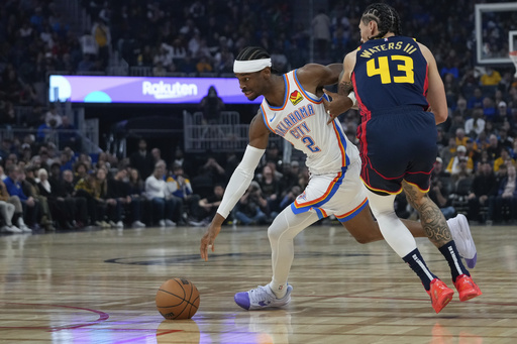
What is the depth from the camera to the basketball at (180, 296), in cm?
557.4
